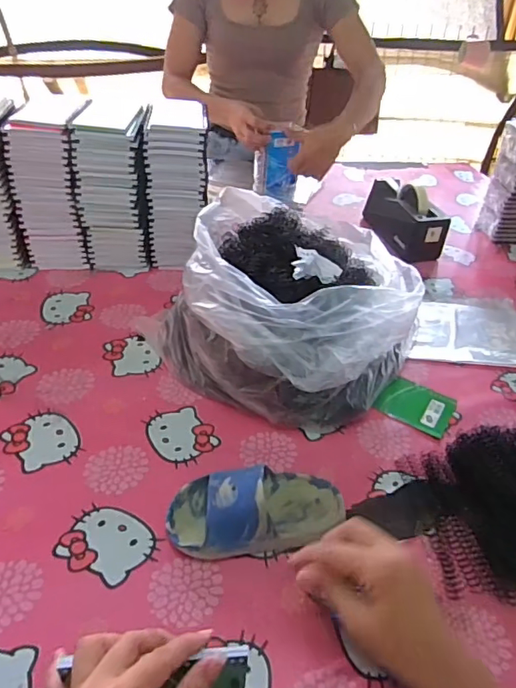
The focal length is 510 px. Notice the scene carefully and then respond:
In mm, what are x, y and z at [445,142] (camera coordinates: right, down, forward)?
(766, -824, 2006)

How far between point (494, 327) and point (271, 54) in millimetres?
850

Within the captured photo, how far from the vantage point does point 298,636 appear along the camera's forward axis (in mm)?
466

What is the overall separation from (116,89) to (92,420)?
1374 mm

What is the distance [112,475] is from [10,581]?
13.1cm

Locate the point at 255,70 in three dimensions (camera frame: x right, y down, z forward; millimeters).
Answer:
(-5, -681, 1243)

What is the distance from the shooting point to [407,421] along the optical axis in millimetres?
664

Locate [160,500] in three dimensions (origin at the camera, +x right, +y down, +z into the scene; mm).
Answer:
(-102, 165, 564)

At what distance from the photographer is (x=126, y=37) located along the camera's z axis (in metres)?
1.68

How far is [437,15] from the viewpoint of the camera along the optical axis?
5.714 feet

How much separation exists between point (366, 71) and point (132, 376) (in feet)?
3.01

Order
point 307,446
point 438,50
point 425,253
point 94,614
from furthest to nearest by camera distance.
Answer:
point 438,50
point 425,253
point 307,446
point 94,614

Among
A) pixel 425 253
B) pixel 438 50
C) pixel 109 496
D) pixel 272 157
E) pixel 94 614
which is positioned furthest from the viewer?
pixel 438 50

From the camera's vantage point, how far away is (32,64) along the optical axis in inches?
62.92

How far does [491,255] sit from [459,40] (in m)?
1.18

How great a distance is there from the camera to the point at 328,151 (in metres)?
1.09

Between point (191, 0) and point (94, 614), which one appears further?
point (191, 0)

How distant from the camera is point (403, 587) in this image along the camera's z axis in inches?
13.78

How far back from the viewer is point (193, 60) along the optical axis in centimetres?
127.9

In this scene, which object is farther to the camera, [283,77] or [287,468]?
[283,77]

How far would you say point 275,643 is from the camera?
0.46 metres

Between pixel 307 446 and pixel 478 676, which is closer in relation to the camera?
pixel 478 676

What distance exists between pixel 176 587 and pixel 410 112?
6.404ft
